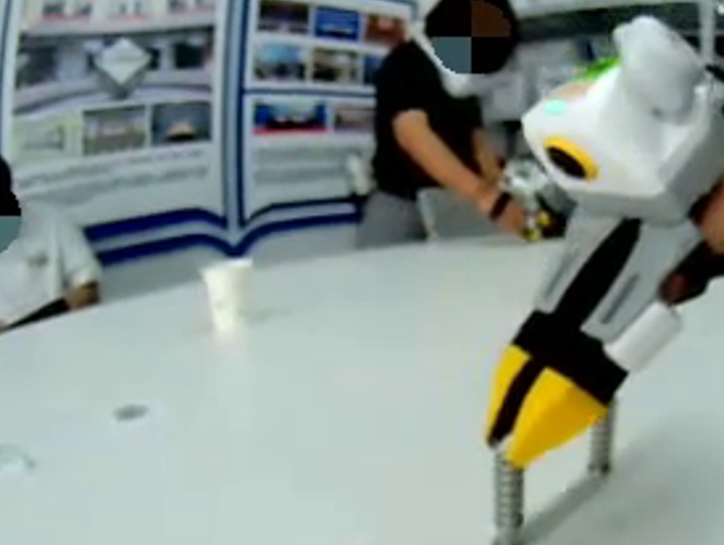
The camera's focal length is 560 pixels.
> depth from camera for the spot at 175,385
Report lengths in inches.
It's 21.2 in away.
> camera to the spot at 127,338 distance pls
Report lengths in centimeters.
Depth: 73.2 cm.
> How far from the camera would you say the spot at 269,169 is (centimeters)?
The camera is 245.7 cm from the spot at 269,169.
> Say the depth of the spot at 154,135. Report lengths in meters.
Roughly 2.107 m.
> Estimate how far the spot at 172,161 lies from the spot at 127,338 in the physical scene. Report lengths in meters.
1.613 m or so.
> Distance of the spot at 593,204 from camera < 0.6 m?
yes
